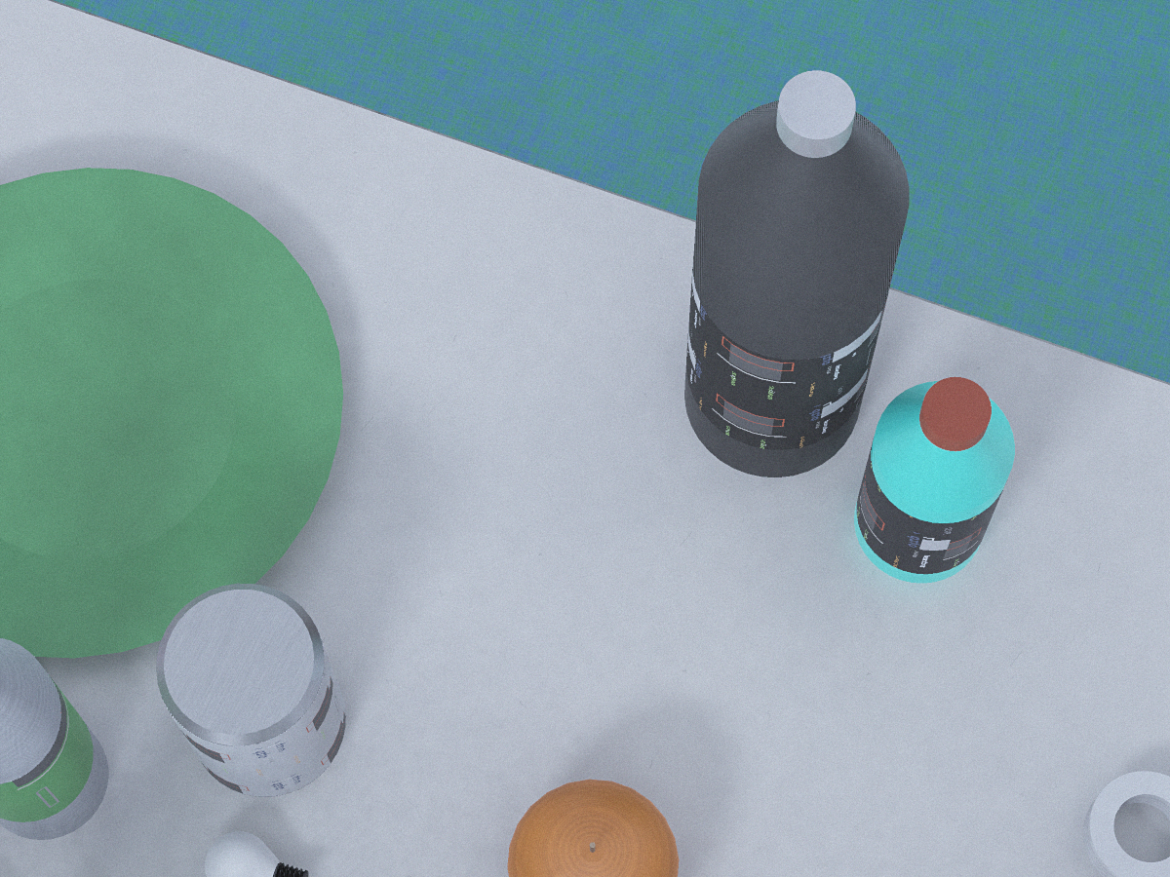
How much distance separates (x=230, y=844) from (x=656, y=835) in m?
0.20

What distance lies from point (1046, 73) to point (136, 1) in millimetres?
727

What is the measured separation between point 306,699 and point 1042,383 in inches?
16.20

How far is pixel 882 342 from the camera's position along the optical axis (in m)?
1.33

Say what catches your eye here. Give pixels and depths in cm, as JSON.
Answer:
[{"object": "can", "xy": [252, 689], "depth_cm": 115.9}]

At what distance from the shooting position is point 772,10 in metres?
2.12

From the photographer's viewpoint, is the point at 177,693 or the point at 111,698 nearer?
the point at 177,693

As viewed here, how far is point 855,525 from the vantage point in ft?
4.24

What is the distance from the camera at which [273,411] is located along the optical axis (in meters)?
1.31

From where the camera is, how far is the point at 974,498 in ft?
3.88

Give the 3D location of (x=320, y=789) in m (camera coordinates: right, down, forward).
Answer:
(-0.125, 0.166, 1.255)

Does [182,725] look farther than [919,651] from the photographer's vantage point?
No

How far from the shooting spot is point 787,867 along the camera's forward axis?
4.067 feet

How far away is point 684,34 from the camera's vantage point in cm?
210.8

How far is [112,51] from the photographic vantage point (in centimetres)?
139.3

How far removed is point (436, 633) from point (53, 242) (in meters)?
0.28

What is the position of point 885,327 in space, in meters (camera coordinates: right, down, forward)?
(0.151, -0.056, 1.334)
